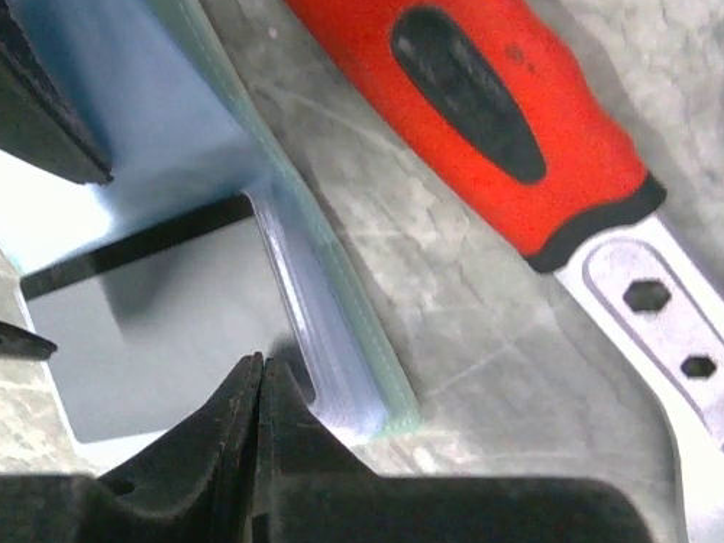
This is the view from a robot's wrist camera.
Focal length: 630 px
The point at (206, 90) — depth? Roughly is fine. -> About 14 cm from the camera.
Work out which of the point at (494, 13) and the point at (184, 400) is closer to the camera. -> I'd say the point at (494, 13).
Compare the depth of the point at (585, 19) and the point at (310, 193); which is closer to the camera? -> The point at (585, 19).
